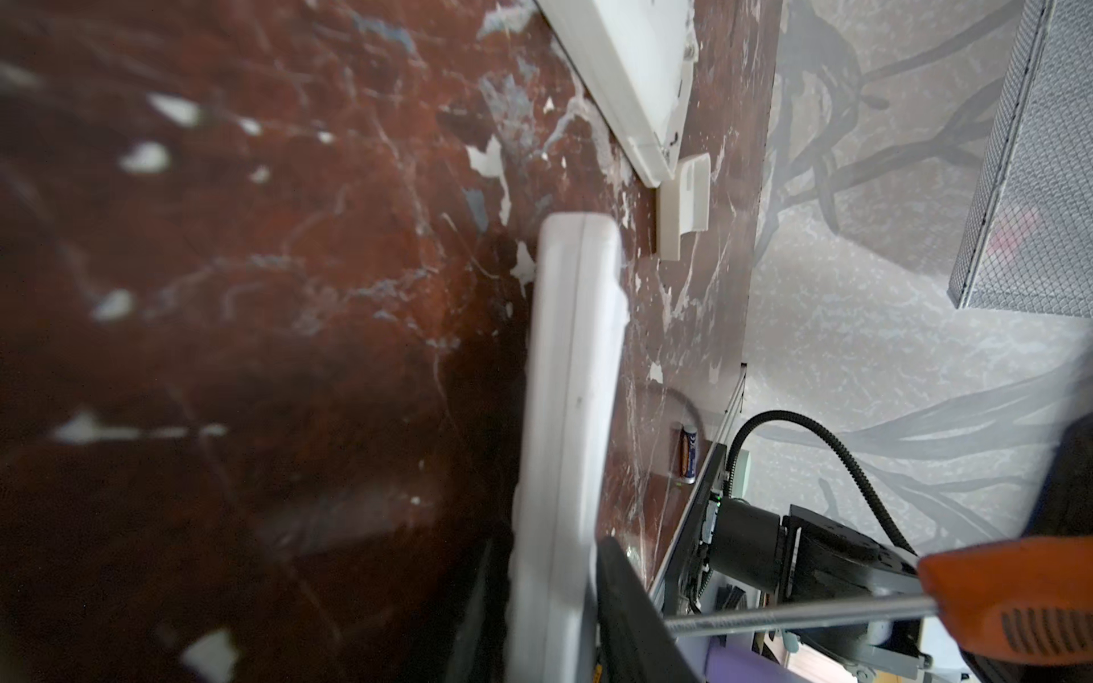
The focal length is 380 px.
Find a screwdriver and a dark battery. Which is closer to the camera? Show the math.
Screwdriver: pixel (992, 613), depth: about 8.0 cm
Dark battery: pixel (689, 437), depth: about 27.7 cm
Compare the depths: 8.0 < 27.7
Closer: screwdriver
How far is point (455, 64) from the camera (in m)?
0.071
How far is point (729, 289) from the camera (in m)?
0.383
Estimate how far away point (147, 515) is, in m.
0.044
